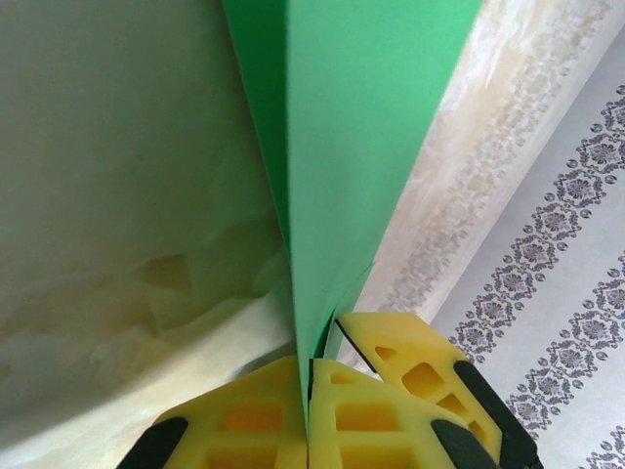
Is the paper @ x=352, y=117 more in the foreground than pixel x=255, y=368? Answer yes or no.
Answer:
Yes.
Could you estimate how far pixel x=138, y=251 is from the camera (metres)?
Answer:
0.064 m.
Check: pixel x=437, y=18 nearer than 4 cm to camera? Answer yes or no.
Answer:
No.
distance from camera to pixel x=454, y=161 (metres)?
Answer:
0.193 m.
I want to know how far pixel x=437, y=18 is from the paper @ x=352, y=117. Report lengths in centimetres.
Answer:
3.9 cm.
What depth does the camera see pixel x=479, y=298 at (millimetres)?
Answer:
666 mm.
